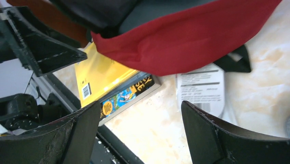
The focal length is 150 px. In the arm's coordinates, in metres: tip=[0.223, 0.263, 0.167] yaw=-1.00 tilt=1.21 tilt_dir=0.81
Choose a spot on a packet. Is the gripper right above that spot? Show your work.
Packet: at (201, 88)
Spot straight below the gripper: (185, 112)
Gap right in the image ≈ 0.039 m
Gap up in the image ≈ 0.035 m
Image right, in the arm's axes = (cos(yaw), sin(yaw)) = (cos(-1.00), sin(-1.00)) = (0.540, -0.841)
Image up, in the arm's axes = (-sin(yaw), cos(yaw)) = (0.841, 0.540)
Move = gap right × image right + gap up × image up = 0.039 × (0.540, -0.841) + 0.035 × (0.841, 0.540) = (0.050, -0.014) m
Goal = tip + move = (0.223, 0.263) + (0.050, -0.014) = (0.273, 0.249) m
Length of the move = √(0.050² + (-0.014)²) = 0.052 m
Lined up (within 0.02 m)? 0.052 ≥ 0.02, so no
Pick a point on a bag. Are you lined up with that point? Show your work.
Bag: at (191, 44)
Spot straight below the gripper: (185, 112)
Gap right in the image ≈ 0.038 m
Gap up in the image ≈ 0.093 m
Image right, in the arm's axes = (cos(yaw), sin(yaw)) = (cos(-1.00), sin(-1.00)) = (0.540, -0.841)
Image up, in the arm's axes = (-sin(yaw), cos(yaw)) = (0.841, 0.540)
Move = gap right × image right + gap up × image up = 0.038 × (0.540, -0.841) + 0.093 × (0.841, 0.540) = (0.099, 0.018) m
Goal = tip + move = (0.223, 0.263) + (0.099, 0.018) = (0.322, 0.281) m
Length of the move = √(0.099² + 0.018²) = 0.101 m
Lined up (within 0.02 m)? 0.101 ≥ 0.02, so no
